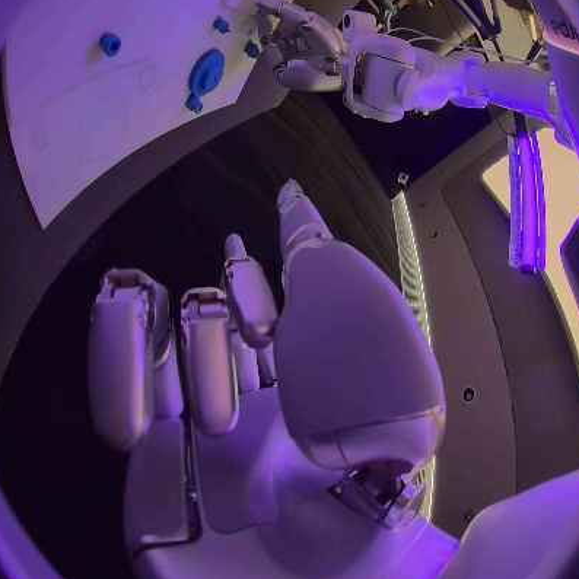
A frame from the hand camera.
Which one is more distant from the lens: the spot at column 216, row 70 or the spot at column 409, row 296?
The spot at column 409, row 296
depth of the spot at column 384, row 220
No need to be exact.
7 ft
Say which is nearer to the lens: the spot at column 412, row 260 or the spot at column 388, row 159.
The spot at column 412, row 260
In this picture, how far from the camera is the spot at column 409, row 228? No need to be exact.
7 ft
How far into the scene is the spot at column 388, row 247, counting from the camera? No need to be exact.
6 ft
